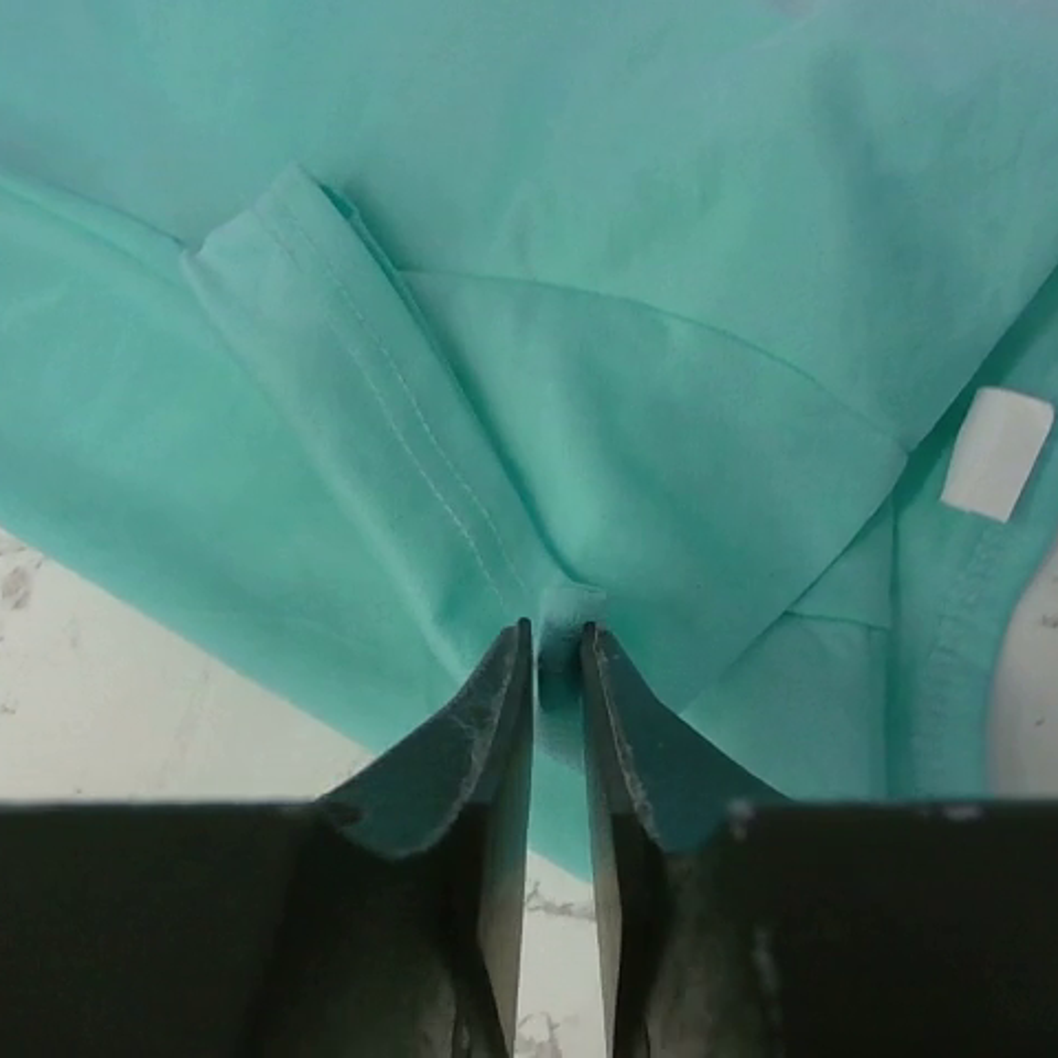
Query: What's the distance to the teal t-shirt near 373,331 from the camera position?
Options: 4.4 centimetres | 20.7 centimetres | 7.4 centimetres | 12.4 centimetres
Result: 20.7 centimetres
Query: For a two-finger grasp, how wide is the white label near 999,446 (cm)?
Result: 1.5 centimetres
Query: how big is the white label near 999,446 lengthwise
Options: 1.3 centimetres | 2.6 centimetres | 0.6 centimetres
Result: 2.6 centimetres
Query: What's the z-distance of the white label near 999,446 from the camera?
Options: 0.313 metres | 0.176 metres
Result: 0.176 metres
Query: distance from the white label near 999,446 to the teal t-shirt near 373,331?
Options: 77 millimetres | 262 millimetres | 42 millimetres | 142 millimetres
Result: 142 millimetres
